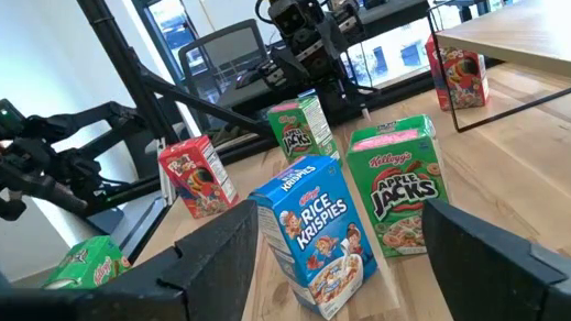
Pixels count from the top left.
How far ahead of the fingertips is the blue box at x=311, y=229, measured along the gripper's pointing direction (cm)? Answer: 15.1
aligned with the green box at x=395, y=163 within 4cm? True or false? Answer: false
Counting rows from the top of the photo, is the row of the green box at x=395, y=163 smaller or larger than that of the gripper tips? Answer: smaller
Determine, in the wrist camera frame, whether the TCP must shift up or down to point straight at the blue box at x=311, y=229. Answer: down
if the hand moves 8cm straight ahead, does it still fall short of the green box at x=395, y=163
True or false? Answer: true
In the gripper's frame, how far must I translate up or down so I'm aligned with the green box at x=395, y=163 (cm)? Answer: down: 5.6
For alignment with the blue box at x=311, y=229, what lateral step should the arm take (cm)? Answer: left: 0.9
